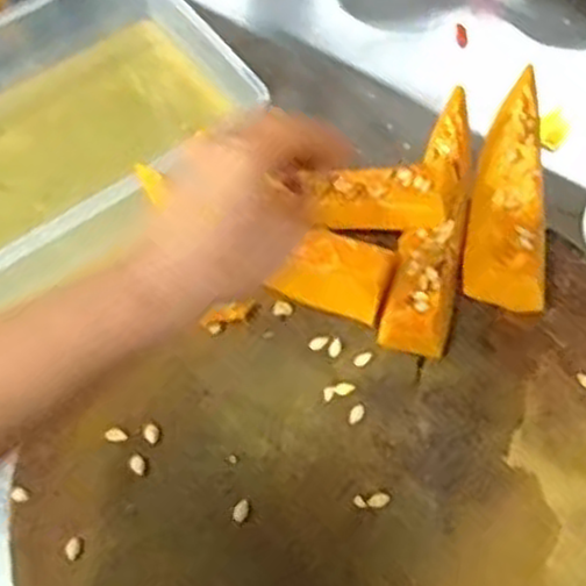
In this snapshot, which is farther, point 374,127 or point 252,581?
point 374,127

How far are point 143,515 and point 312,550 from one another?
10.2 centimetres

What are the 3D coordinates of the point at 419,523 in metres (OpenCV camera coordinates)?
(0.072, 0.130, 0.505)

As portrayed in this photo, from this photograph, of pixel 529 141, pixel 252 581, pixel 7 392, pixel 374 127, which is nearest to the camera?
pixel 7 392

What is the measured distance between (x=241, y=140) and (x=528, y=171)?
24.9cm

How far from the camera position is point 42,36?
0.853 metres

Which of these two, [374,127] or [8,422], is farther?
[374,127]

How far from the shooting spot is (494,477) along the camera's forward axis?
1.670ft

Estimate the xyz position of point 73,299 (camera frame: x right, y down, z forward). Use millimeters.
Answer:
(-94, 2, 398)

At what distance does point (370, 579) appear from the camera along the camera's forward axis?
0.494m

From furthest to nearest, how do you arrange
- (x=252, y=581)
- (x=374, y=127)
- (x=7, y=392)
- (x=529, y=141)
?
(x=374, y=127) → (x=529, y=141) → (x=252, y=581) → (x=7, y=392)

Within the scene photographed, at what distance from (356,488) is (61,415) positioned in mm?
188

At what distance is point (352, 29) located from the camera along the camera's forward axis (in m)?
1.014

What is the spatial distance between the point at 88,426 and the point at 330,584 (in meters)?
0.179

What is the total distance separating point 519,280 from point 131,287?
0.248 meters

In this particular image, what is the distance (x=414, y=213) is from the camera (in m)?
0.570

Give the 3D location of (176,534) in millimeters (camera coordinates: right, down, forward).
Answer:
(-66, 138, 528)

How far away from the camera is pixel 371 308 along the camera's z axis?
56.4 cm

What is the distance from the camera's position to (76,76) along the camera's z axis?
2.741 ft

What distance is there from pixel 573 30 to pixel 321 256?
42.6cm

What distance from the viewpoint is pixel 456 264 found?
55.4 cm

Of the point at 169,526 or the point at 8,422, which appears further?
the point at 169,526

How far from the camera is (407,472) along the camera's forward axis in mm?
522
